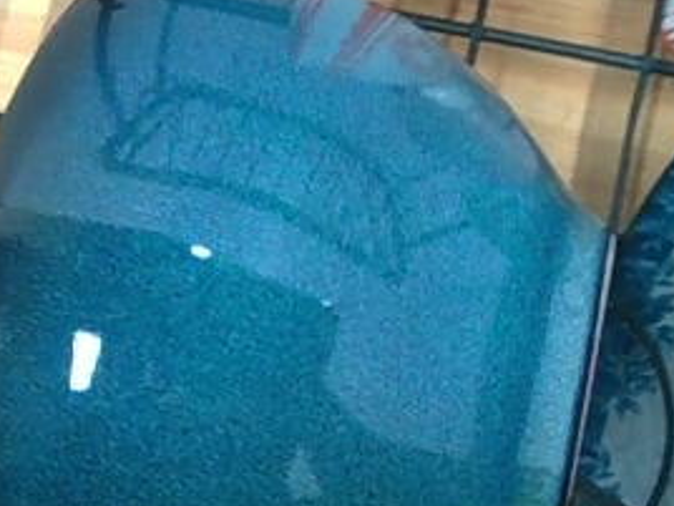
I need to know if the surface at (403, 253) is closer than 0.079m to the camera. nope
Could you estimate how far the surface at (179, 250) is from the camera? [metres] 0.104m
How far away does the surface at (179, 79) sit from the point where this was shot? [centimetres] 11.2cm
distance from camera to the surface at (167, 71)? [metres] 0.112m
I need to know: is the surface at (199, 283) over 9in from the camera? nope
